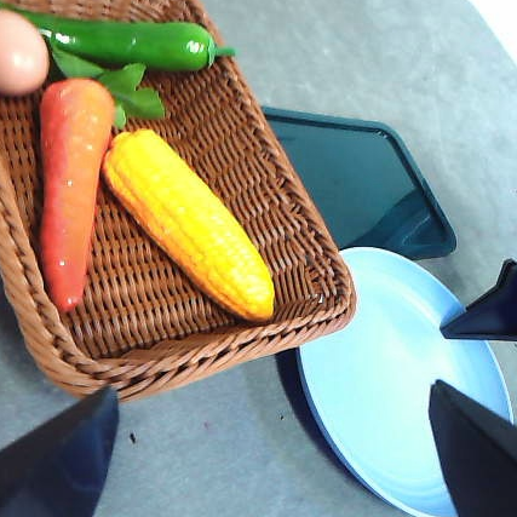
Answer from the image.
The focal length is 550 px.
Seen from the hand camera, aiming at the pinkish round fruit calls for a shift up.
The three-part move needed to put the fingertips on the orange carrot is 4.3 inches left, 0.4 inches up and 7.4 inches forward.
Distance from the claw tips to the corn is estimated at 8.0 inches.
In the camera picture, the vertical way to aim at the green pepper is up.
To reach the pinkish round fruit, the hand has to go left.
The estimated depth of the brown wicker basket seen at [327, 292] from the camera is 13.5 inches.
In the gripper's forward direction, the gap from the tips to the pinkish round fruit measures 8.9 inches.
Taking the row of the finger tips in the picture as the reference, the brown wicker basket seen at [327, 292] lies above it.
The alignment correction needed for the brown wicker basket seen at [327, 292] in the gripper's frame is 1.2 inches right and 2.6 inches down.
